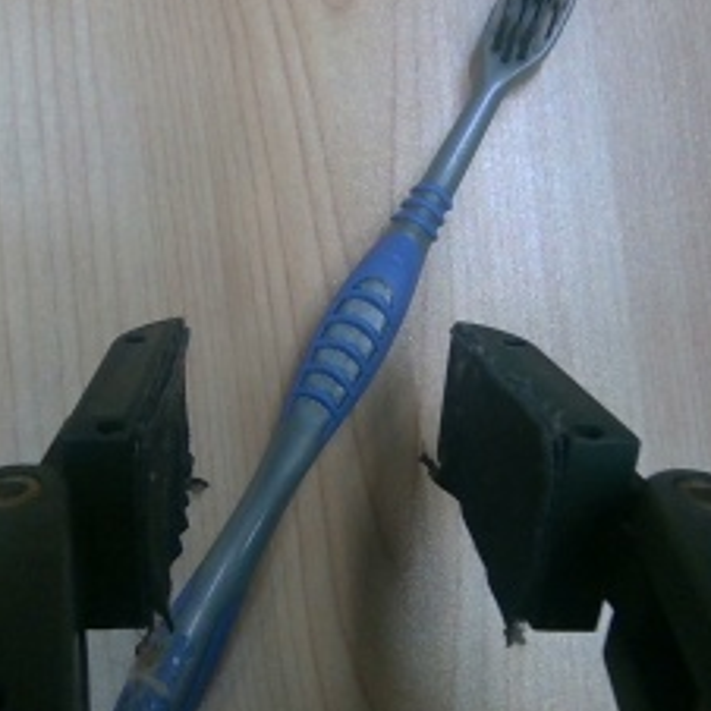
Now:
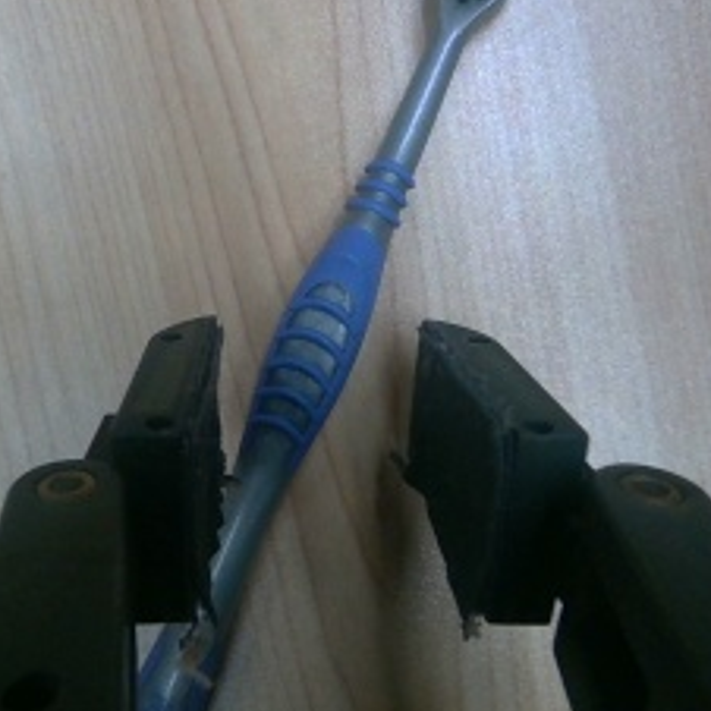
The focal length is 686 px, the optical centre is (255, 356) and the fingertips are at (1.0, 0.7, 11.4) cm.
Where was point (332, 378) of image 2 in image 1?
[370, 360]
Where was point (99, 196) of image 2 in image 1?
[176, 193]
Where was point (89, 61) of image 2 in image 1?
[181, 79]
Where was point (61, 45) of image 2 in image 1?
[159, 64]
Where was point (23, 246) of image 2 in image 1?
[103, 230]
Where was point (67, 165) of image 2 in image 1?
[151, 163]
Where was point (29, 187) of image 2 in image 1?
[116, 179]
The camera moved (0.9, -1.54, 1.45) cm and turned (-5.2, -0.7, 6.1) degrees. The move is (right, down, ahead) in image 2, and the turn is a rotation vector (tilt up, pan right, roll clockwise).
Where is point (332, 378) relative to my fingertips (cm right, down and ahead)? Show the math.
Same point in image 1: (370, 360)
Lens distortion: small
With the camera's turn undone = (370, 360) rotated by (5.2, 0.7, -6.1) degrees = (376, 285)
Shift in y = 285 - 378 = -93 px
Pixels from centre = 285 - 356 = -71 px
Depth = (focal length * move down - pixels from centre * move ahead) / shift = (686 * (-1.54) - (-71) * 1.45) / (-93) = (-1056.44 - (-102.95)) / (-93) = -953.49 / (-93) = 10.3 cm
Right of the camera = (x - centre x) * depth / focal length = (332 - 255) * 10.3 / 686 = 1.2 cm
Down from the camera = (y - centre y) * depth / focal length = (378 - 356) * 10.3 / 686 = 0.3 cm
From the fingertips = (right, down, depth) - fingertips = (1.2, 0.3, 10.3) - (1.0, 0.7, 11.4) = (0.2, -0.4, -1.1) cm
Between the fingers? yes
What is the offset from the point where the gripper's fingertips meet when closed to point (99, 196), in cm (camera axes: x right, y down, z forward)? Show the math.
Same point in image 1: (176, 193)
Lens distortion: small
With the camera's turn undone = (176, 193) rotated by (5.2, 0.7, -6.1) degrees = (162, 135)
Shift in x = 162 - 99 = 63 px
Pixels from centre = 162 - 255 = -93 px
Depth = (focal length * move right - pixels from centre * move ahead) / shift = (686 * 0.9 - (-93) * 1.45) / 63 = (617.4 - (-134.85)) / 63 = 752.25 / 63 = 11.9 cm
Right of the camera = (x - centre x) * depth / focal length = (99 - 255) * 11.9 / 686 = -2.7 cm
Down from the camera = (y - centre y) * depth / focal length = (196 - 356) * 11.9 / 686 = -2.8 cm
From the fingertips = (right, down, depth) - fingertips = (-2.7, -2.8, 11.9) - (1.0, 0.7, 11.4) = (-3.7, -3.5, 0.5) cm
Between the fingers? no
